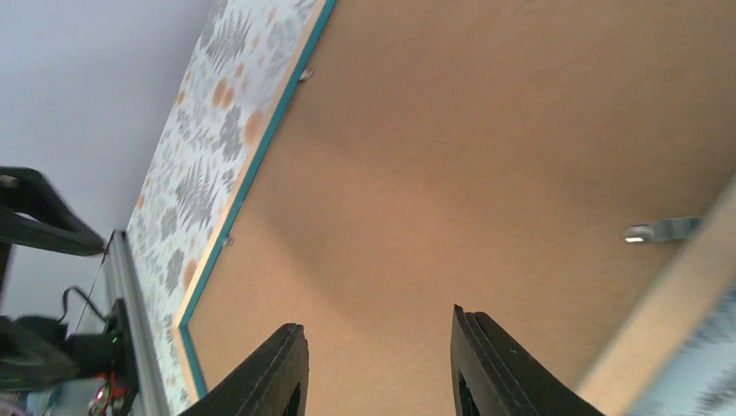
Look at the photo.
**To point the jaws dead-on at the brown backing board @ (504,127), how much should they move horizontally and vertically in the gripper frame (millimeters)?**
right 63 millimeters / up 30 millimeters

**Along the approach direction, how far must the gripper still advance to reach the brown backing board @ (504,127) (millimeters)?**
~116 millimeters

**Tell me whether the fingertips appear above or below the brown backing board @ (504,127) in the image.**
below

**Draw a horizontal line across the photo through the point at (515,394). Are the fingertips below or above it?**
above

